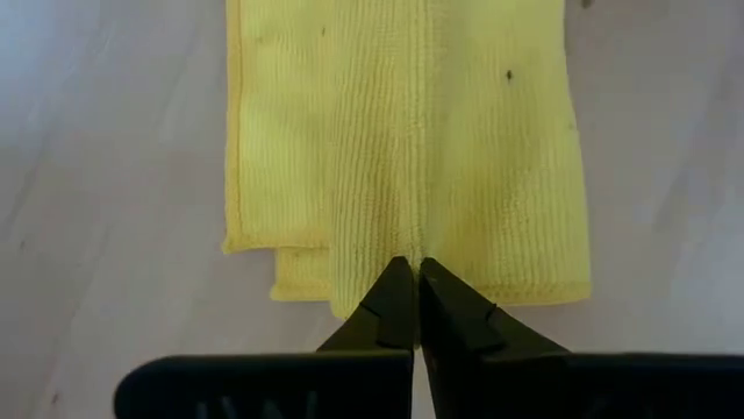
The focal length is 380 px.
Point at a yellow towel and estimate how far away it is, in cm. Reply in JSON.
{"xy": [403, 155], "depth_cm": 10.4}
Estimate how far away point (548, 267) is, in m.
0.107
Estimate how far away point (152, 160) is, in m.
0.151
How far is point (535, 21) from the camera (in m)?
0.116
